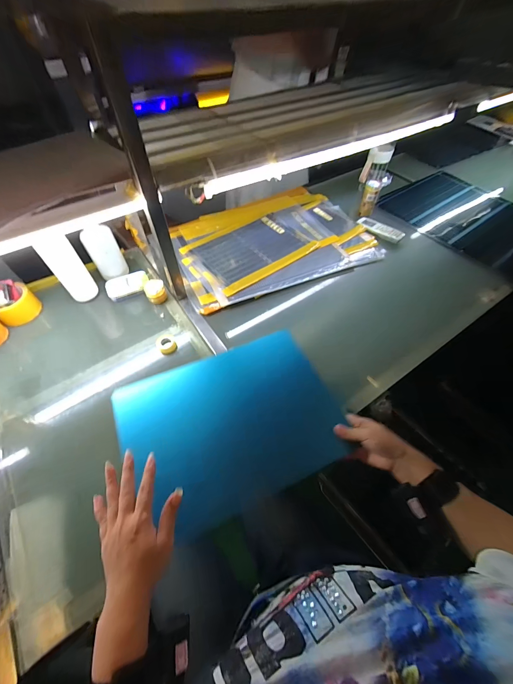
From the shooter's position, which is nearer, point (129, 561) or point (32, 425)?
point (129, 561)

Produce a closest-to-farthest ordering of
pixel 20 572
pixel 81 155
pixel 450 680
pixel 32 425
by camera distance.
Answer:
pixel 450 680
pixel 20 572
pixel 32 425
pixel 81 155

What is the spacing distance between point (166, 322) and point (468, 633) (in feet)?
2.271

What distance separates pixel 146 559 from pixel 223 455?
0.216 meters

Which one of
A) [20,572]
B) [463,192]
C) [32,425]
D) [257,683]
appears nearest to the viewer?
[257,683]

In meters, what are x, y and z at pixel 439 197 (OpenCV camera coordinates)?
(0.683, -0.538, 1.020)

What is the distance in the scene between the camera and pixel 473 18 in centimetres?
83.1

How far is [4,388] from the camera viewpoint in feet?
1.943

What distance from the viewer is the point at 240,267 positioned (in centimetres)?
80.8

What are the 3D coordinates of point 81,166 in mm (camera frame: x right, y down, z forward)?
(-401, -402, 626)

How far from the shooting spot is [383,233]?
0.896 meters

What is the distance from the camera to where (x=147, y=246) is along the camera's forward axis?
34.27 inches

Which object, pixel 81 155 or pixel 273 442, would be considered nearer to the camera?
pixel 273 442

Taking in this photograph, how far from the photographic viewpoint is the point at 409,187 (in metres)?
1.057

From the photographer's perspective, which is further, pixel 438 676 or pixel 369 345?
pixel 369 345

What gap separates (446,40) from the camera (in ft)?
2.956

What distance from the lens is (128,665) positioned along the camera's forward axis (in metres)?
0.283

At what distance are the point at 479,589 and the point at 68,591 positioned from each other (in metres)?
0.544

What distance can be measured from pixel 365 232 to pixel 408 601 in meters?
0.925

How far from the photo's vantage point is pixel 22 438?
0.527 m

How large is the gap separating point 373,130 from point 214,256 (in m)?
0.527

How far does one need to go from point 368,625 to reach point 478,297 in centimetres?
90.3

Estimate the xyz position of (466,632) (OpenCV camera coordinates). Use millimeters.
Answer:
(149, 206, 194)
